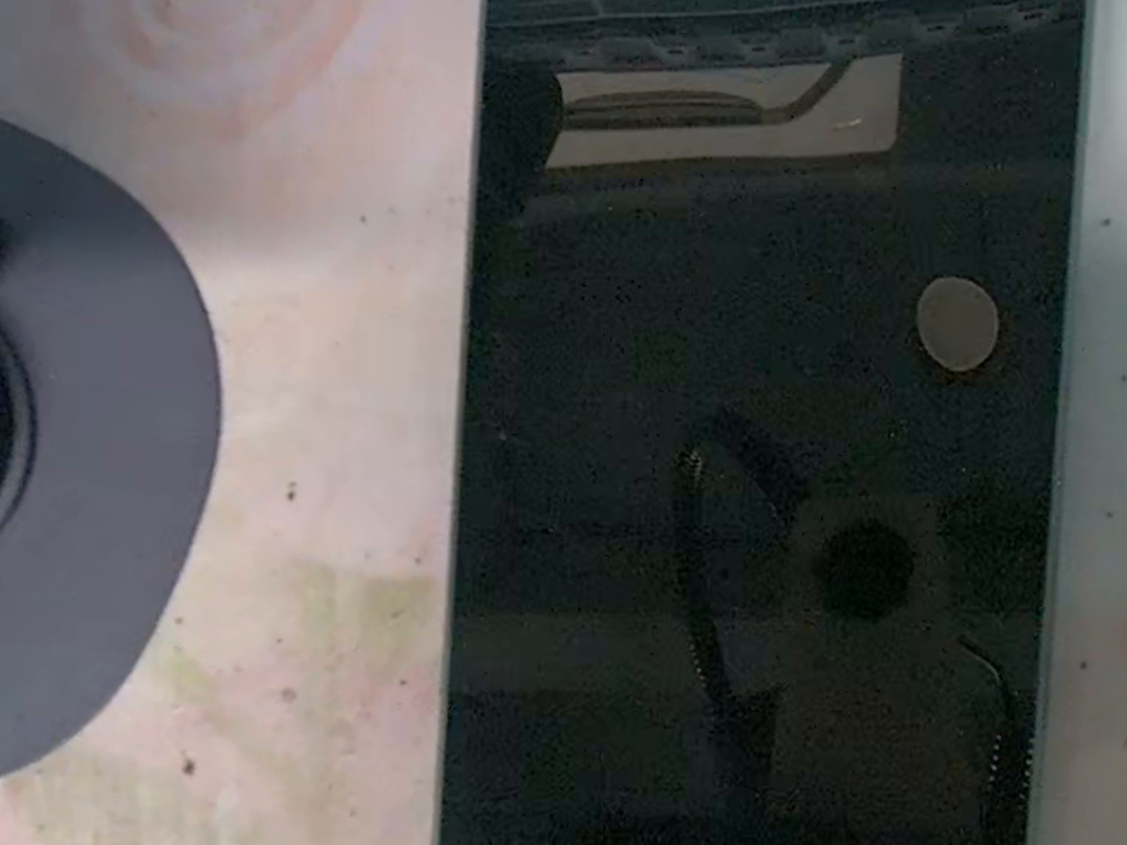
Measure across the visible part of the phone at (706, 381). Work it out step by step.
Physical size ≈ 7.0 cm
Edge pixels: (463, 366), (1057, 403)
Size in pixels = √((1057 - 463)² + (403 - 366)²) = 595 px
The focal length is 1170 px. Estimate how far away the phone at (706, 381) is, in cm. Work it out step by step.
Depth = focal length × physical size / size in pixels = 1170 × 7.0 / 595 = 13.8 cm
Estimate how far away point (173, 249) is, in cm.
15.3
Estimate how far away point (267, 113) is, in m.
0.152
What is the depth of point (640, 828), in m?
0.140
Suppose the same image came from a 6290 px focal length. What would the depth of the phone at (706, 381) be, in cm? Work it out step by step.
Depth = focal length × physical size / size in pixels = 6290 × 7.0 / 595 = 74.0 cm
